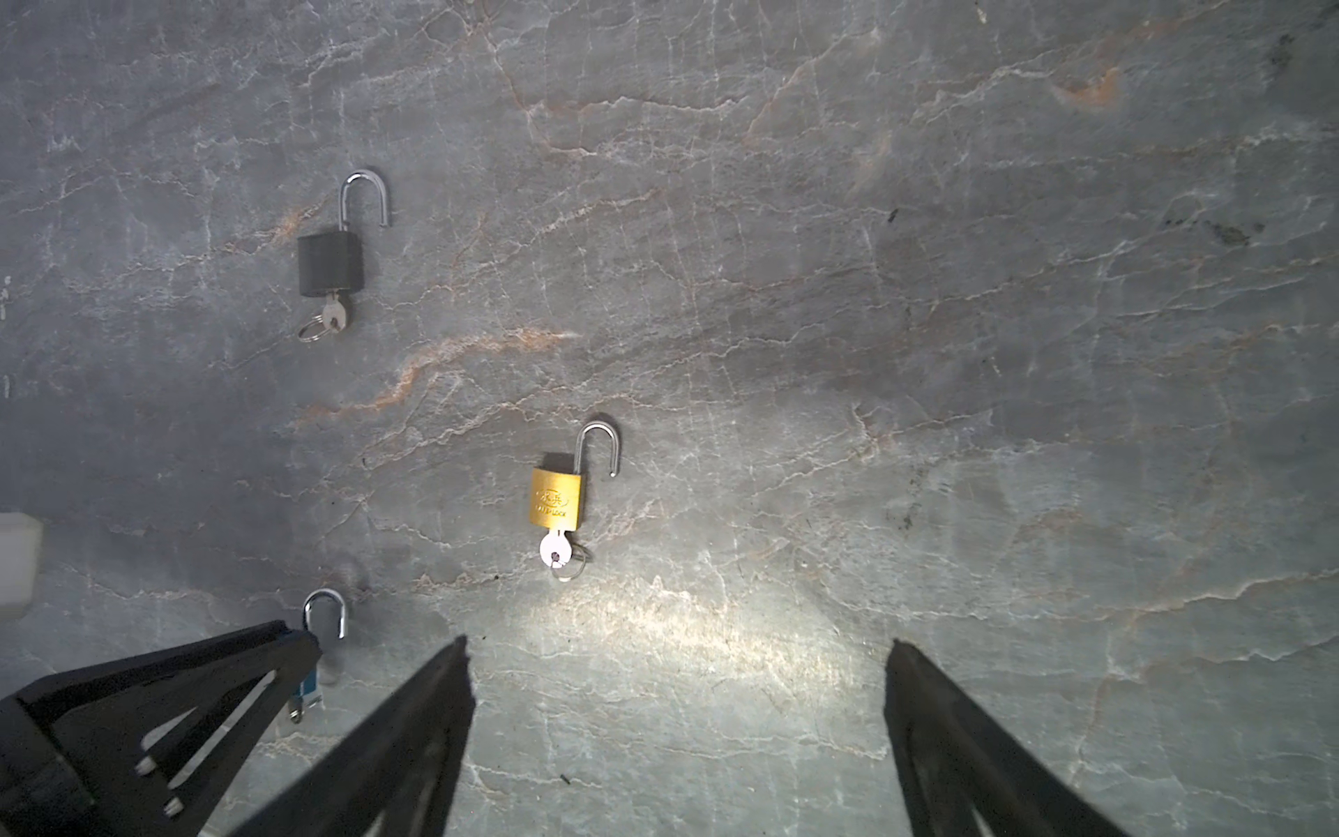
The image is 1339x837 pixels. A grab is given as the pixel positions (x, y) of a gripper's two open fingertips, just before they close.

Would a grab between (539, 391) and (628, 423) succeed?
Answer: No

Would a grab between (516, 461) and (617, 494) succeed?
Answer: Yes

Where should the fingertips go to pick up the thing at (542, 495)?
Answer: [[510, 440], [632, 525]]

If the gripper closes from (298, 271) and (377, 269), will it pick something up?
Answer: Yes

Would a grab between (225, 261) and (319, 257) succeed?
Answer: No

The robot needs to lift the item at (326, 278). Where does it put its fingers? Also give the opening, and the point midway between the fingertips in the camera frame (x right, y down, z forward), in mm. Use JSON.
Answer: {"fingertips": [[297, 287], [377, 283]], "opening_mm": 54, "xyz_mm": [-183, -59, 251]}

